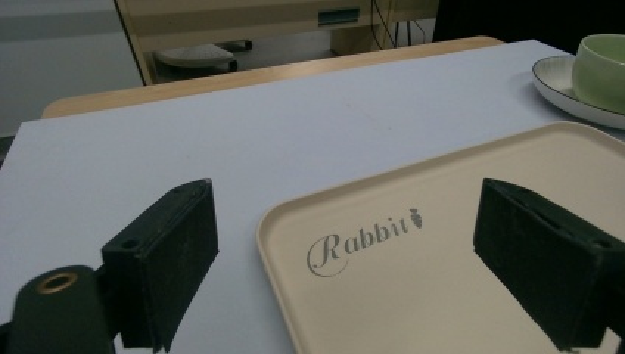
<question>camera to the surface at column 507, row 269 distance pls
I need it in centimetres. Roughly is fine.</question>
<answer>~8 centimetres</answer>
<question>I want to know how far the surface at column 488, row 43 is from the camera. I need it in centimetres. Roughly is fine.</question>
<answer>~61 centimetres</answer>
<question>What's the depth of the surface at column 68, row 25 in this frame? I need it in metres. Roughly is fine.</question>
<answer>~1.06 metres</answer>
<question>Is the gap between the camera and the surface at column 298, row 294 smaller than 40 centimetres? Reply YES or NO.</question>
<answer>YES</answer>
